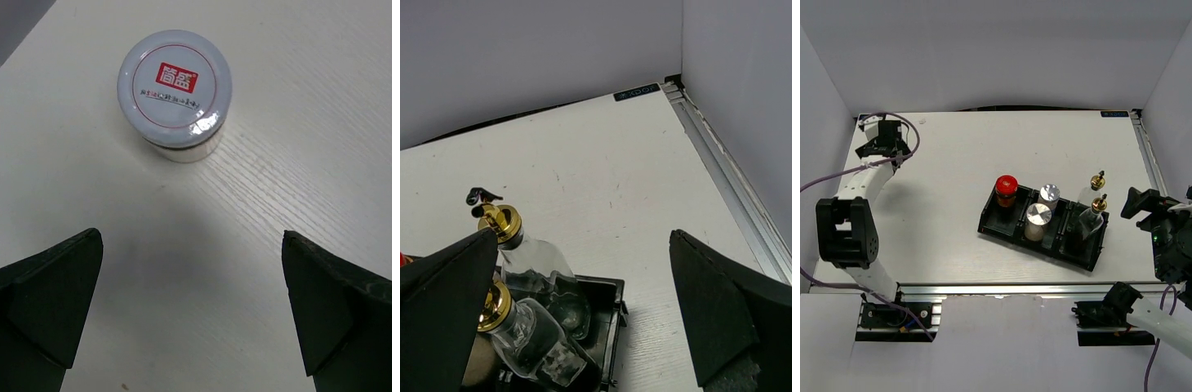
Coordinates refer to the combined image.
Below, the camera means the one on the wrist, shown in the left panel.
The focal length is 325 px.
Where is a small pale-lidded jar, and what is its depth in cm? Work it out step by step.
Location: (175, 90)
Opposite edges: (118, 78), (228, 109)
Size in pixels = sqrt((228 - 118)^2 + (109 - 78)^2) = 114 px
True size ≈ 6.1 cm
Distance = focal length * true size / size in pixels = 325 * 6.1 / 114 = 17.4 cm
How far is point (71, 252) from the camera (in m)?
0.115
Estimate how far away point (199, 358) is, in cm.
26.5
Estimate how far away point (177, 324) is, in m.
0.265
